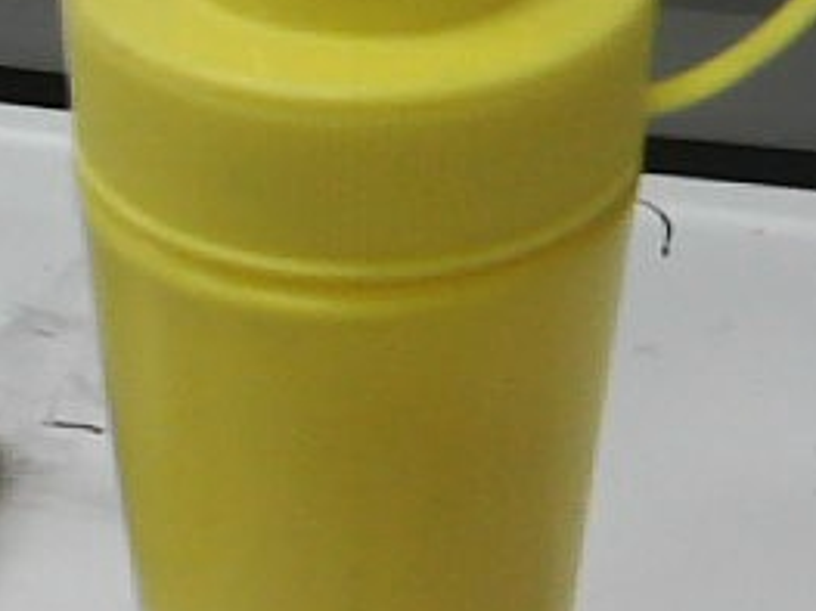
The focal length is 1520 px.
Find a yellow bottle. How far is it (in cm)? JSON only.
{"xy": [358, 26], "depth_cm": 14.2}
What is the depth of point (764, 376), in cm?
36.1
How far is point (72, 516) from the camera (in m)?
0.329
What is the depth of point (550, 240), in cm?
15.3
